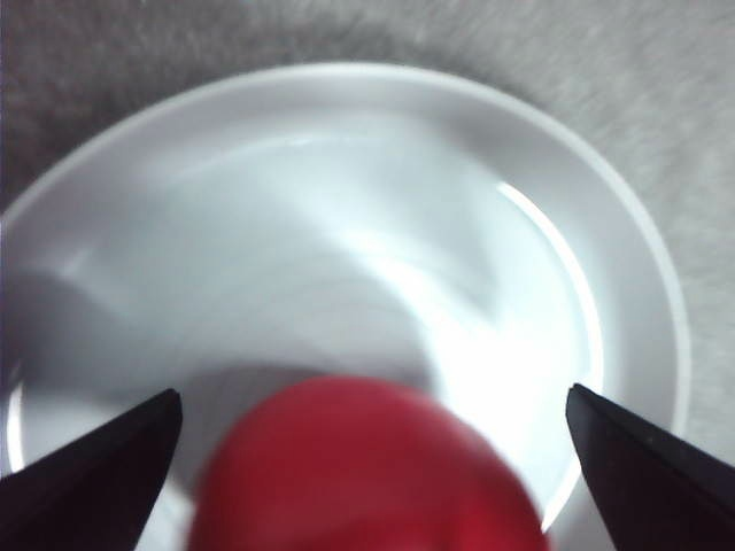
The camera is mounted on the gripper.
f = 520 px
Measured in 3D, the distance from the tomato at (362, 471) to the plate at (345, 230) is 56 millimeters.
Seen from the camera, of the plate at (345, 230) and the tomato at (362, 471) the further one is the plate.
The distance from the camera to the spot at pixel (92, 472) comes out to 89 millimeters.
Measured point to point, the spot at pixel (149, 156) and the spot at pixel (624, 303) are 123 millimeters apart.
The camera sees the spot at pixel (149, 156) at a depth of 106 millimeters.
